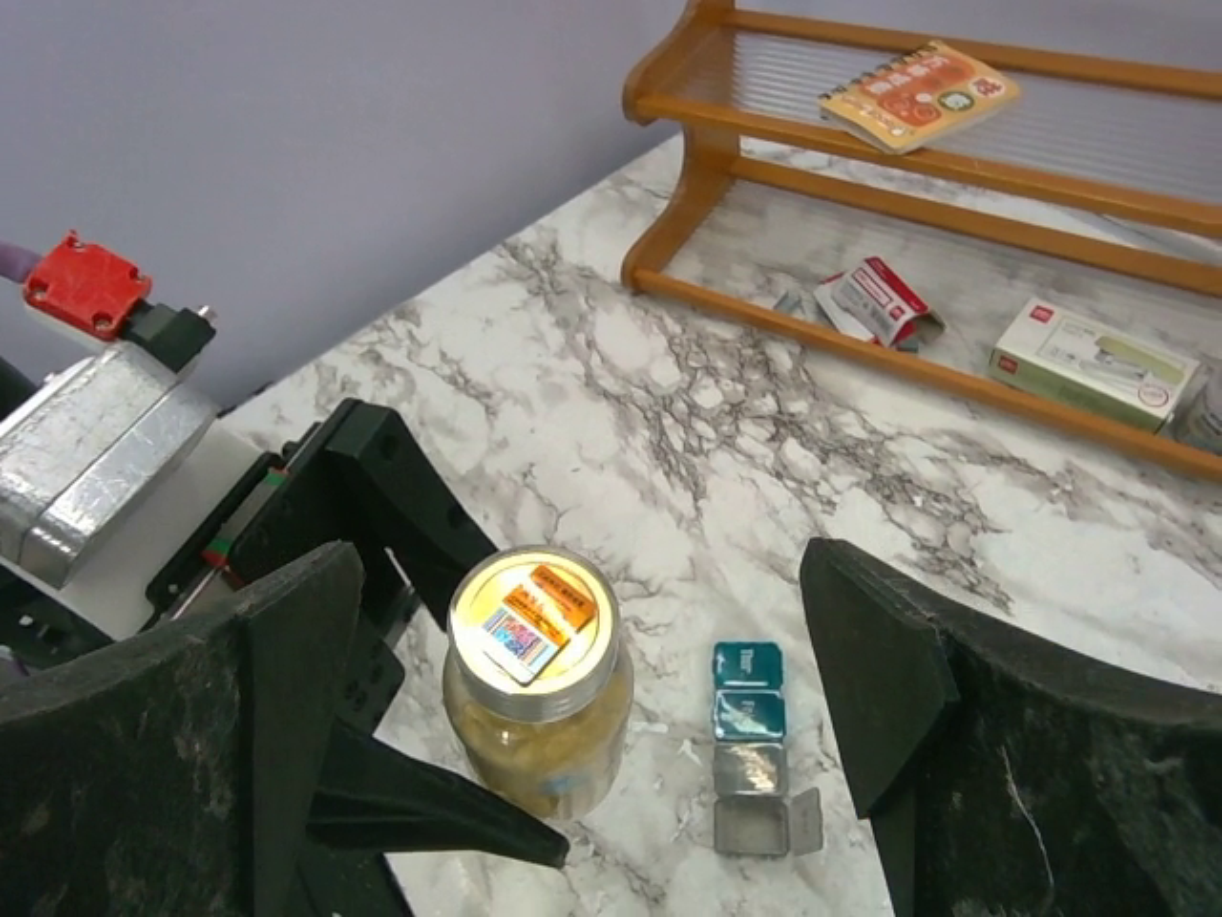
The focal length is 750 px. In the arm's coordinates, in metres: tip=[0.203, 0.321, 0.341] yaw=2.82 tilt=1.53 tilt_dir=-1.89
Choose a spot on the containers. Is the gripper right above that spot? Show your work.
Containers: pixel (753, 736)
Where the gripper would land: (606, 618)
Offset right in the picture ≈ 0.035 m
Offset up in the picture ≈ 0.053 m (measured parallel to the ground, though from here the point appears below the landing spot)
Picture right, in the arm's axes = (cos(yaw), sin(yaw)) = (cos(2.82), sin(2.82)) = (-0.949, 0.316)
Picture up, in the arm's axes = (-sin(yaw), cos(yaw)) = (-0.316, -0.949)
Move = offset right · picture right + offset up · picture up = 0.035 · (-0.949, 0.316) + 0.053 · (-0.316, -0.949) = (-0.050, -0.039) m
Target = tip + move = (0.203, 0.321) + (-0.050, -0.039) = (0.153, 0.282) m
Length of the move = √((-0.050)² + (-0.039)²) = 0.063 m
Lined up (within 0.02 m)? 0.063 ≥ 0.02, so no
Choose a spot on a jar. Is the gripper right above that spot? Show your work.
Jar: pixel (537, 698)
Where the gripper would land: (606, 618)
Offset right in the picture ≈ -0.015 m
Offset up in the picture ≈ -0.018 m
Picture right, in the arm's axes = (cos(yaw), sin(yaw)) = (cos(2.82), sin(2.82)) = (-0.949, 0.316)
Picture up, in the arm's axes = (-sin(yaw), cos(yaw)) = (-0.316, -0.949)
Move = offset right · picture right + offset up · picture up = -0.015 · (-0.949, 0.316) + (-0.018) · (-0.316, -0.949) = (0.020, 0.012) m
Target = tip + move = (0.203, 0.321) + (0.020, 0.012) = (0.223, 0.333) m
Length of the move = √(0.020² + 0.012²) = 0.023 m
Lined up (within 0.02 m)? 0.023 ≥ 0.02, so no
